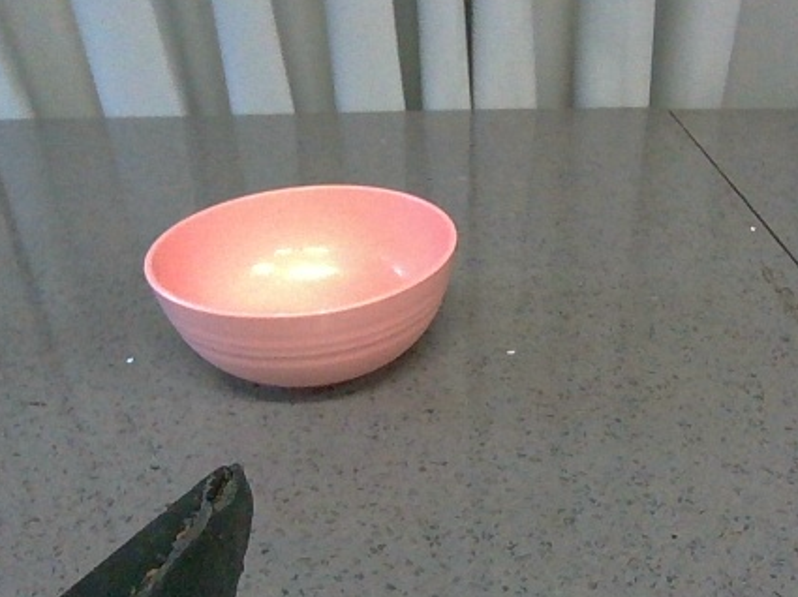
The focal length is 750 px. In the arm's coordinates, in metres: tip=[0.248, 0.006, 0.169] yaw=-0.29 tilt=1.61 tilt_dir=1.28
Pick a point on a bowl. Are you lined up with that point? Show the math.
Bowl: pixel (305, 284)
Where the gripper would land if lowered straight down: below the picture
Offset right in the picture ≈ -0.101 m
Offset up in the picture ≈ 0.278 m
Picture right, in the arm's axes = (cos(yaw), sin(yaw)) = (cos(-0.29), sin(-0.29)) = (0.958, -0.286)
Picture up, in the arm's axes = (-sin(yaw), cos(yaw)) = (0.286, 0.958)
Move = offset right × picture right + offset up × picture up = -0.101 × (0.958, -0.286) + 0.278 × (0.286, 0.958) = (-0.017, 0.295) m
New position = tip + move = (0.248, 0.006) + (-0.017, 0.295) = (0.231, 0.301) m
Distance to move = √((-0.017)² + 0.295²) = 0.295 m
Lined up (within 0.02 m)? 0.295 ≥ 0.02, so no
